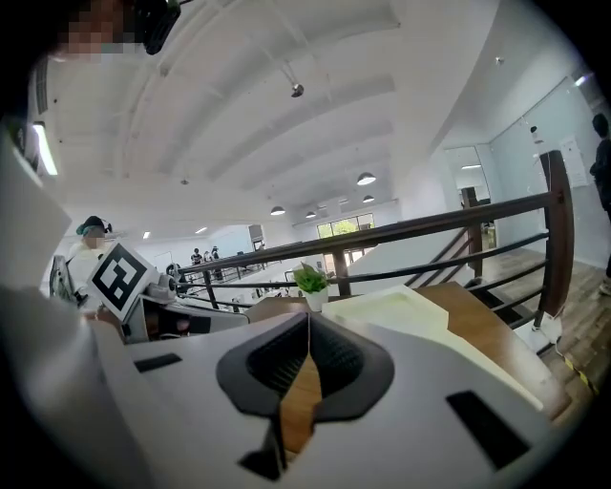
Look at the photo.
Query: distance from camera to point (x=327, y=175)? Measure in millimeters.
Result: About 4903 mm
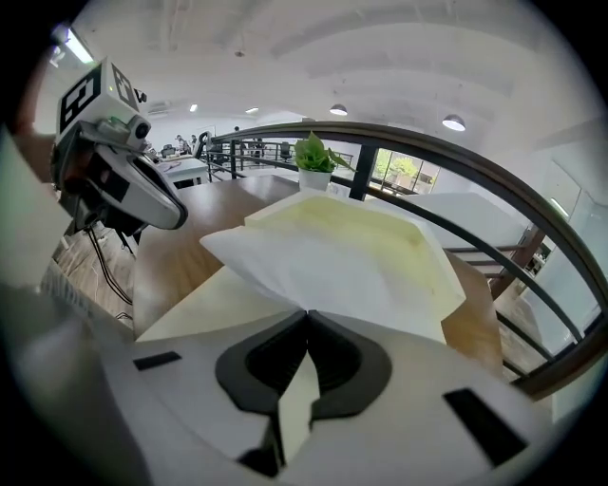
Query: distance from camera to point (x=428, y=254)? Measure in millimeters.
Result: About 207 mm
